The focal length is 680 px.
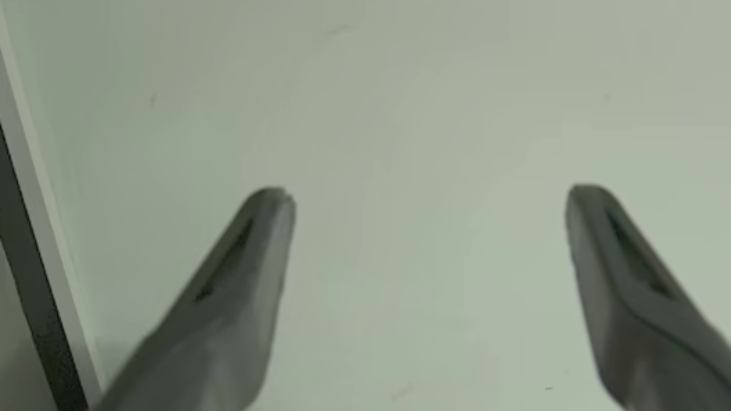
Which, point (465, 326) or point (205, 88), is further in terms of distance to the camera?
point (465, 326)

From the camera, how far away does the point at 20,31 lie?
63.0 centimetres

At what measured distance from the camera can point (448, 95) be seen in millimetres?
599

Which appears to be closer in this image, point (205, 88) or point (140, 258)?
point (205, 88)

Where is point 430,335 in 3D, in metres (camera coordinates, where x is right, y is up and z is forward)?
(0.072, -0.142, 0.753)

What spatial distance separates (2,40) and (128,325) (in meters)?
0.347

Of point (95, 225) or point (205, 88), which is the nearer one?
point (205, 88)

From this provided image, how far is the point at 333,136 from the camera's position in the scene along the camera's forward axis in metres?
0.639

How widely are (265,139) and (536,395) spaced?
16.68 inches

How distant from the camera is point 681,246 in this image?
64.7 centimetres

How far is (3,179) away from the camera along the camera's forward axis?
0.715 meters

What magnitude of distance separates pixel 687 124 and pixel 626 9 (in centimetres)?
12.4

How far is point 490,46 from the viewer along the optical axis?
0.569m

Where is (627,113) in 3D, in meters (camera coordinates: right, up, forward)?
(0.234, 0.082, 0.583)

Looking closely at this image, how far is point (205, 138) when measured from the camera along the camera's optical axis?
0.660 m

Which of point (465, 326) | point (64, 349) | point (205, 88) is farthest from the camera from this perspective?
point (64, 349)

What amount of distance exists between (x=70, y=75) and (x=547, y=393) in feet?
1.986

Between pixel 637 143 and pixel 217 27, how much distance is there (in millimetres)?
392

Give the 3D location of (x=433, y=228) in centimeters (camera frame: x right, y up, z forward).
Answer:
(6.8, -2.2, 67.8)

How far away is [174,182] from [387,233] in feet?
0.726

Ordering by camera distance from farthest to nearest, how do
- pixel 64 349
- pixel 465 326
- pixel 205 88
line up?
pixel 64 349, pixel 465 326, pixel 205 88

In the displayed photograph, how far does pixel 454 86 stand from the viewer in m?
0.593

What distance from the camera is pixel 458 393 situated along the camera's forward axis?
0.793 meters
